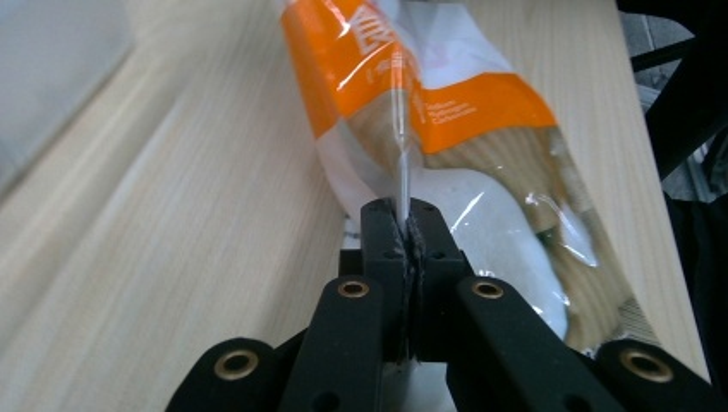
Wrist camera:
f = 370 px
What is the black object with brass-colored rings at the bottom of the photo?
A two-fingered gripper
Please tell me the depth of the spot at 122,98 as seen from the camera. [millimeters] Reply in plain English.
154 millimetres or so.
Depth of the spot at 4,249 from the viewer, in millimeters? Reply in plain English.
The camera is 118 millimetres from the spot at 4,249.
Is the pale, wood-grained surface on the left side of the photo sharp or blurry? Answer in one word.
Blurry
Of the spot at 21,199 and the spot at 670,237, which lies nearer to the camera? Reply in plain English.
The spot at 21,199 is the nearer one.
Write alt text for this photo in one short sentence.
A black robotic gripper pinches a shiny plastic package with an orange band above a light wood surface.
Is the bag at 464,110 less than 400 millimetres away from where the picture was taken? Reply YES or NO.
YES
